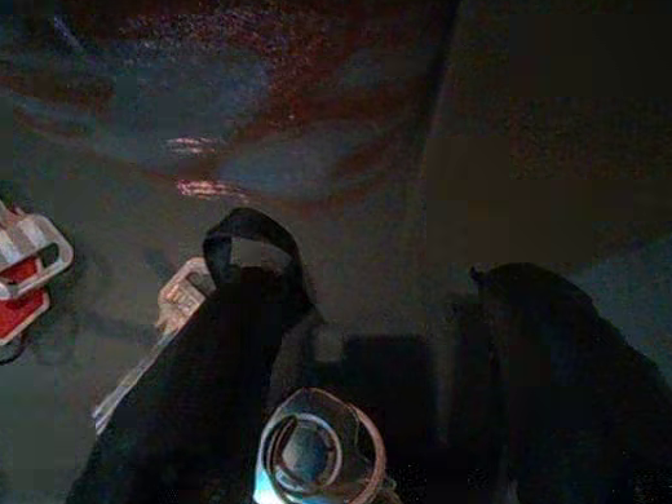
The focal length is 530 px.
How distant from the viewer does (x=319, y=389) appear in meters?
0.104

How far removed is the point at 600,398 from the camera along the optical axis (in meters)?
0.065

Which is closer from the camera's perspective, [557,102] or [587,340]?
[587,340]

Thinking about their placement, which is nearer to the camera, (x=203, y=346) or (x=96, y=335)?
(x=203, y=346)

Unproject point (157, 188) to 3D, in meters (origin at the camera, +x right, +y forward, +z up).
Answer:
(-0.044, 0.129, 0.016)

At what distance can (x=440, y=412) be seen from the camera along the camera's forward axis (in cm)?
11.3

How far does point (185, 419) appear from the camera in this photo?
0.065 meters

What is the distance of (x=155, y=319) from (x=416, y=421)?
6.3 cm

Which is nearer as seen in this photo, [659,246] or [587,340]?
[587,340]

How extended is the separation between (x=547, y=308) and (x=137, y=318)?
9.0 cm

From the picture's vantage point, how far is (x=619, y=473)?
6.0 cm

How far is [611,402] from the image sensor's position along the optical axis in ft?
0.210

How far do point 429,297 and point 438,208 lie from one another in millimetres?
21

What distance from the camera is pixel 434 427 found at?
11.2cm

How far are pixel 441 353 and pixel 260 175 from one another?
0.193ft

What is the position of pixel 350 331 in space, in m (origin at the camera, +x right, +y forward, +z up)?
(0.003, 0.117, -0.018)

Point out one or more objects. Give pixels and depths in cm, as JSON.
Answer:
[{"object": "round-headed key", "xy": [318, 455], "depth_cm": 9.9}, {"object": "loose silver key", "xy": [169, 319], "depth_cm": 12.1}]

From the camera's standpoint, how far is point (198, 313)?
0.082m
